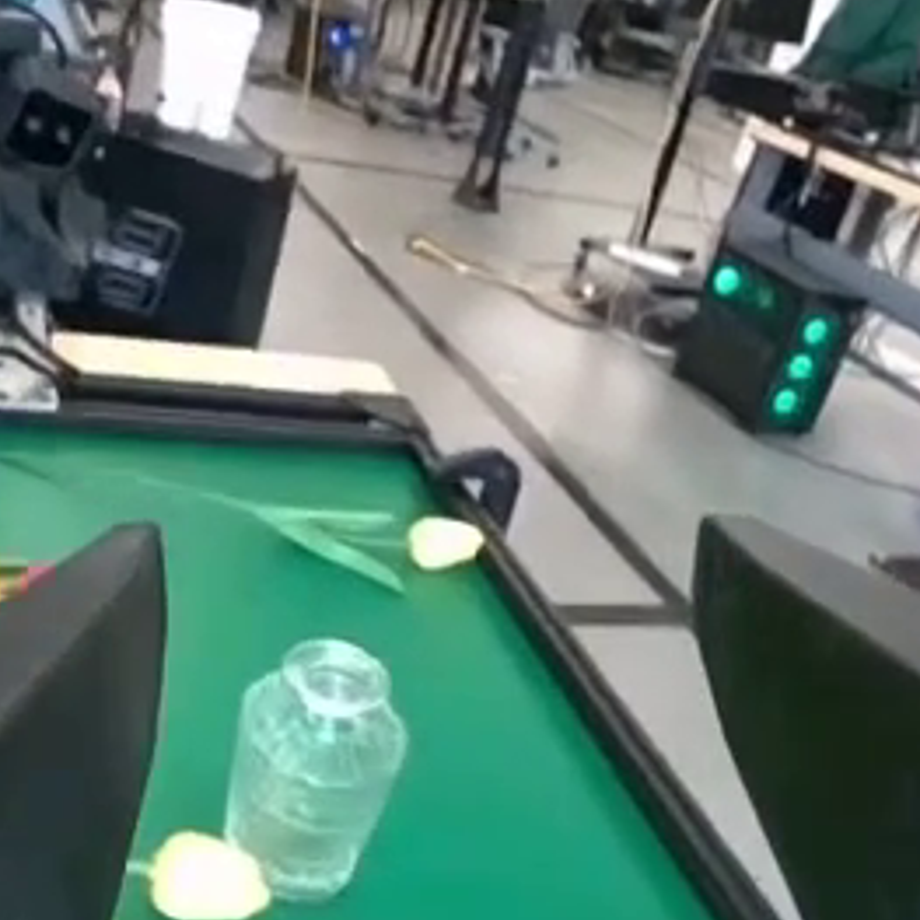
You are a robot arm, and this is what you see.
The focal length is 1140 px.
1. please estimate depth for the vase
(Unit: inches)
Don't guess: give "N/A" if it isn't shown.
approximately 18.4 inches
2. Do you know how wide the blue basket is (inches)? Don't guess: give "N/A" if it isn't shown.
N/A
